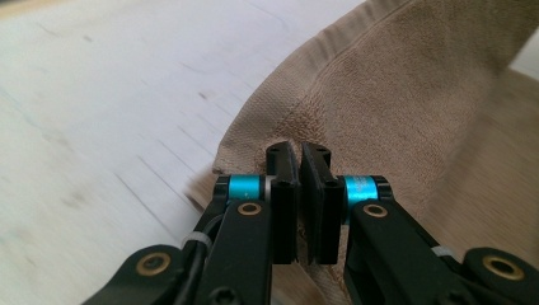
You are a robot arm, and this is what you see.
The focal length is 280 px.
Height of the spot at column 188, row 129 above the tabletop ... 0.0 inches
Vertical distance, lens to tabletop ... 6.8 inches
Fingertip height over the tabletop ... 3.1 inches
